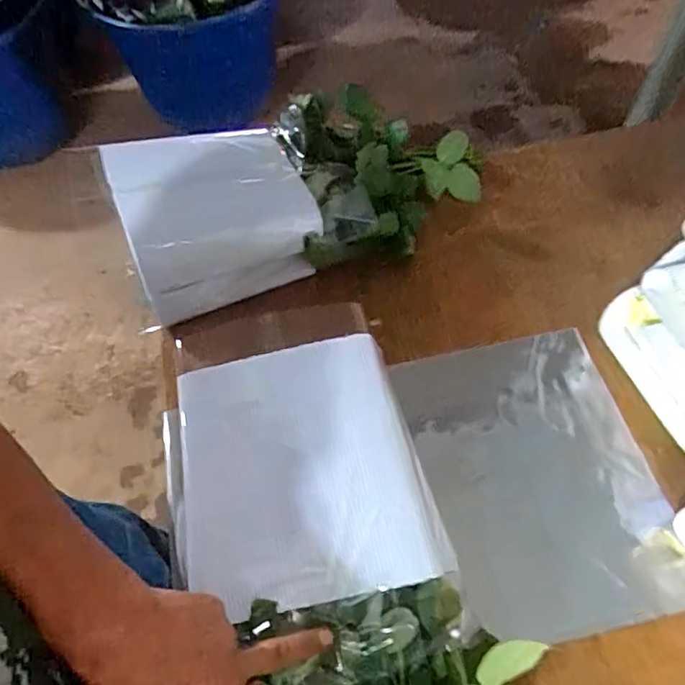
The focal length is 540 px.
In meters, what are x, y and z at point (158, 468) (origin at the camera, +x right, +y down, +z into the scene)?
(-0.443, 0.302, 1.311)

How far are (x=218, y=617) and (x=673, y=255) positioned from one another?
0.54 m

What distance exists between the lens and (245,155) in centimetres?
67.2

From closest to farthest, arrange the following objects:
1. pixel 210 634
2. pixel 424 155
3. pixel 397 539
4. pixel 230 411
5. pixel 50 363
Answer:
pixel 210 634 < pixel 397 539 < pixel 230 411 < pixel 424 155 < pixel 50 363

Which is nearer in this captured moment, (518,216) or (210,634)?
(210,634)

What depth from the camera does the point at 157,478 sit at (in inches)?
51.29

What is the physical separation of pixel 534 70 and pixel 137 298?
1.35 metres

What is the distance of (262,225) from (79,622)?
0.40 metres

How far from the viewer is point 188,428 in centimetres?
48.9

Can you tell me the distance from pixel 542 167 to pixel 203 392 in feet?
2.02

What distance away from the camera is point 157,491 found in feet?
4.26

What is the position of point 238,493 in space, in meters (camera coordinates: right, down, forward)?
(-0.091, 0.131, 0.474)

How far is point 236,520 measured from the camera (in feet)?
1.54

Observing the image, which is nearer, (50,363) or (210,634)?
(210,634)

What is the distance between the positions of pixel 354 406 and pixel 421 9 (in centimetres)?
133.7

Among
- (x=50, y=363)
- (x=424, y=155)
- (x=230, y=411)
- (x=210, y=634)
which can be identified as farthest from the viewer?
(x=50, y=363)

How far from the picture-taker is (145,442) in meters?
1.36

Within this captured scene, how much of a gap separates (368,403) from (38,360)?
4.429 ft

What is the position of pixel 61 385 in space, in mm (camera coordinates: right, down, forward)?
(-758, 115, 1469)

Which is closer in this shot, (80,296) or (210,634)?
(210,634)

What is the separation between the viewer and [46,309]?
1.56m

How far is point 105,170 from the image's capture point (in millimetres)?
641

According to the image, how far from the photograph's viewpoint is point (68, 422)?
4.619ft
